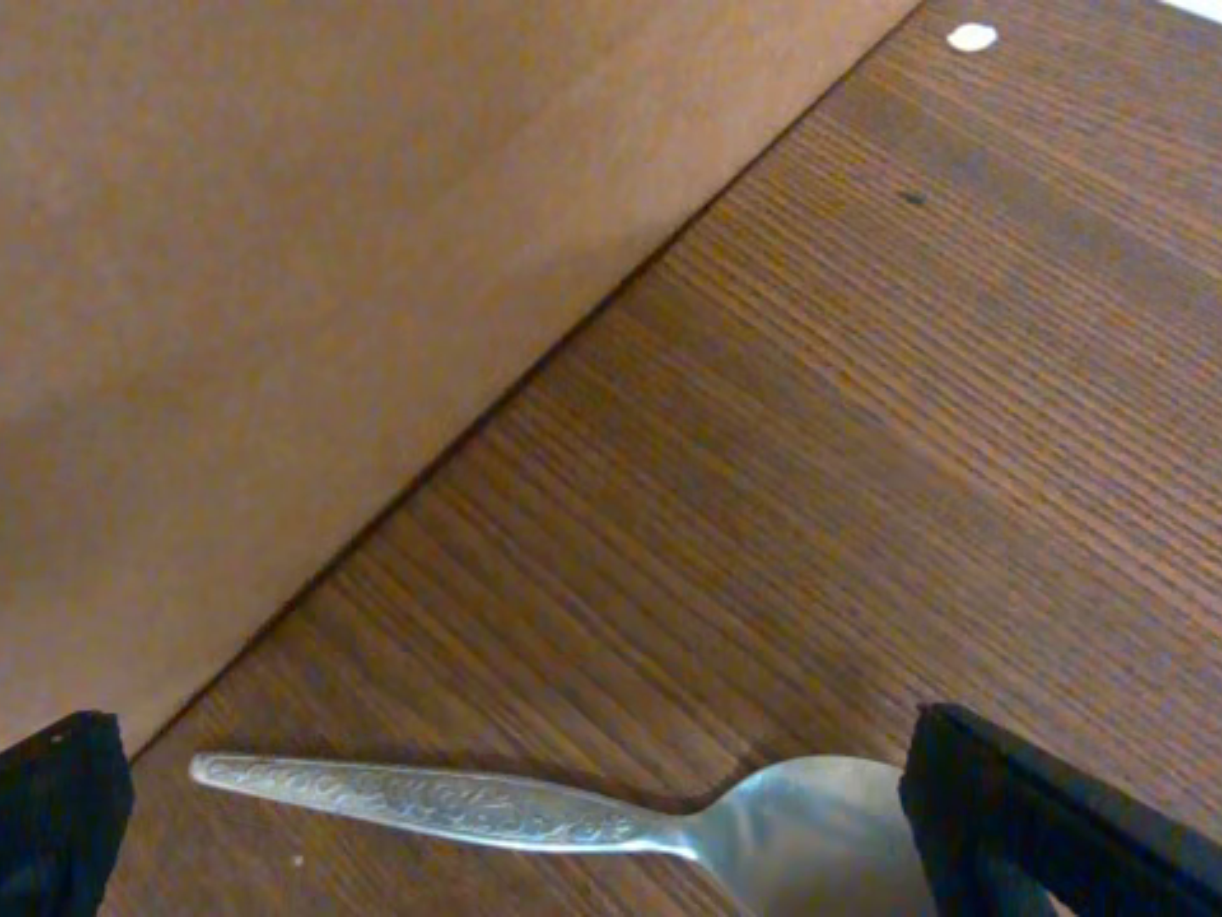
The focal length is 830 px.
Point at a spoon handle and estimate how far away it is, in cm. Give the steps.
Pixel: (495, 811)
Opposite edges: (193, 773), (680, 834)
Size in pixels = sqrt((680 - 193)**2 + (834 - 773)**2) = 491 px
Real size ~ 8.8 cm
Distance from the camera = focal length * real size / size in pixels = 830 * 8.8 / 491 = 14.9 cm
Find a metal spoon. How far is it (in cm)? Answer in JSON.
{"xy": [805, 844], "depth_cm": 13.6}
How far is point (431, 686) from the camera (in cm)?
15.4
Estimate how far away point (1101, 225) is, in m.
0.182
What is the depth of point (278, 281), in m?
0.109
